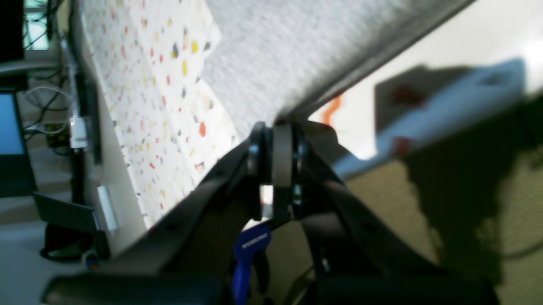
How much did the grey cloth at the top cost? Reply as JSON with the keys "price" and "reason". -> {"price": null, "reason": "The photo can't show what the cloth cost."}
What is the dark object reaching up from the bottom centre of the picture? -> It is a black gripper, with its jaws reaching up toward the fabric.
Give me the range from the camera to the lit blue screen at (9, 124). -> It's roughly 92.6 centimetres from the lens.
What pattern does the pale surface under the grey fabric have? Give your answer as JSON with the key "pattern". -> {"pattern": "small scattered coloured spots on a whitish background"}
